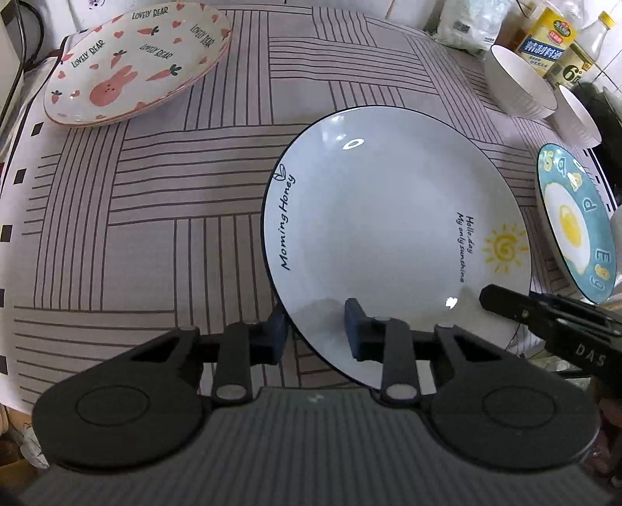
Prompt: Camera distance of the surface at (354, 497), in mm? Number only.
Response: 35

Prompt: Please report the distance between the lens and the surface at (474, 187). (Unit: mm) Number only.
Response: 208

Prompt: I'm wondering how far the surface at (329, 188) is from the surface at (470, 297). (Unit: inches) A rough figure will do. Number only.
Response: 5

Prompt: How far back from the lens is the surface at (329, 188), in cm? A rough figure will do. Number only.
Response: 19

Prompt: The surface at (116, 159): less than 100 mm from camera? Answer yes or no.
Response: No.

